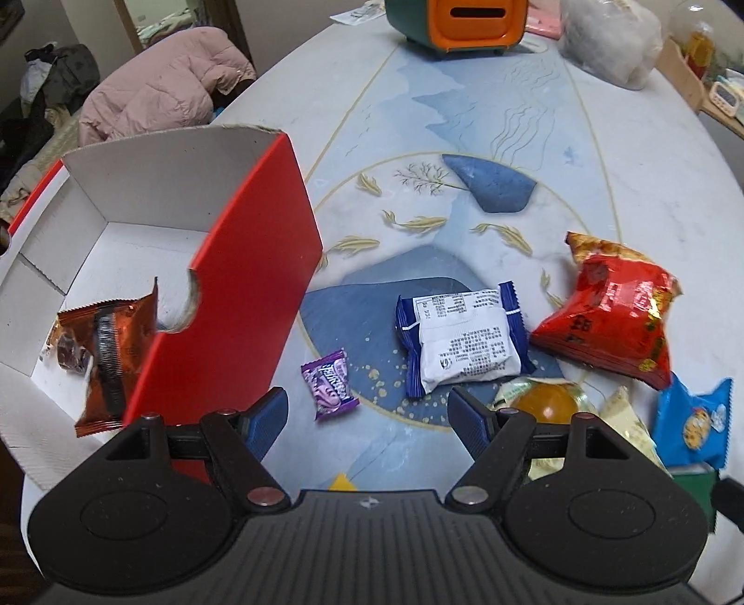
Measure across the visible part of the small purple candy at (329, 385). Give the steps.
True size: about 2.3 cm
Edge pixels: (311, 392), (348, 379)
Apparent size = sqrt((348 - 311)^2 + (392 - 379)^2) = 39 px
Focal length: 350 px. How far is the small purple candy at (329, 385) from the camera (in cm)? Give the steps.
Depth = focal length * true size / apparent size = 350 * 2.3 / 39 = 20.6 cm
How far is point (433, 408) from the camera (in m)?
0.197
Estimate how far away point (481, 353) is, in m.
0.192
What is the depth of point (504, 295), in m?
0.213
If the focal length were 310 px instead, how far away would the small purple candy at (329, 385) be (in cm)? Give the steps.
Depth = focal length * true size / apparent size = 310 * 2.3 / 39 = 18.3 cm
